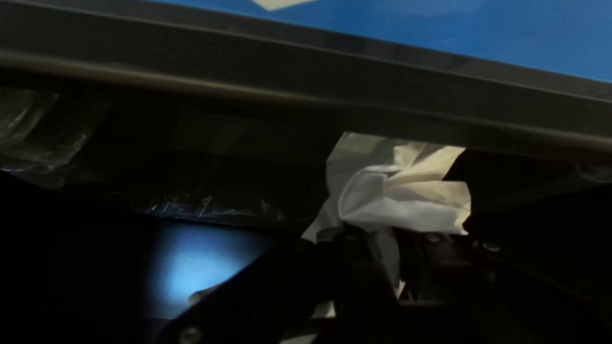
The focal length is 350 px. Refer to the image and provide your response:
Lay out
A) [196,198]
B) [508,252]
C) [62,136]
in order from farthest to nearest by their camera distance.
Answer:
[196,198]
[62,136]
[508,252]

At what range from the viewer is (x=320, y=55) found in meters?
0.107

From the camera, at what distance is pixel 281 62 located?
0.104m

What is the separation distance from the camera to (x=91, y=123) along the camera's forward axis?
26.4 centimetres

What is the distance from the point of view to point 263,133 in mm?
488

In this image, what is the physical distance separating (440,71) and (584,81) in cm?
5.3

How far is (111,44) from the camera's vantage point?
0.099m

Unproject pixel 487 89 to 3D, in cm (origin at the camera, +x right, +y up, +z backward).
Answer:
(5.8, 2.8, -11.3)

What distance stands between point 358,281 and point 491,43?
9.0cm

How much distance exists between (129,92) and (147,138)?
31.0 centimetres

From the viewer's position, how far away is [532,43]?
121mm

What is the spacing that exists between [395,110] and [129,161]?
32.8 cm

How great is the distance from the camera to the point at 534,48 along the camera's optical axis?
0.396 feet

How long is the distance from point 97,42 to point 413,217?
4.94 inches

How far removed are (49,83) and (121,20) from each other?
0.097 feet

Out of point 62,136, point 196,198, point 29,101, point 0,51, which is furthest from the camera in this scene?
point 196,198

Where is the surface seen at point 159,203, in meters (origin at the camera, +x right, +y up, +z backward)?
(-0.192, -0.038, -0.456)

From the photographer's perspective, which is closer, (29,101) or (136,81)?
(136,81)

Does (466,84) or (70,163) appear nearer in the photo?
(466,84)

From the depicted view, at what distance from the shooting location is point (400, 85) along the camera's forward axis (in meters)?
0.109

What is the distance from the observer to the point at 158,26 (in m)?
0.101

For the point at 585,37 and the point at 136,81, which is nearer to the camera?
the point at 136,81

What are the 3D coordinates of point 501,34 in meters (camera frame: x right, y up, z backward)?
(0.066, 0.048, -0.120)
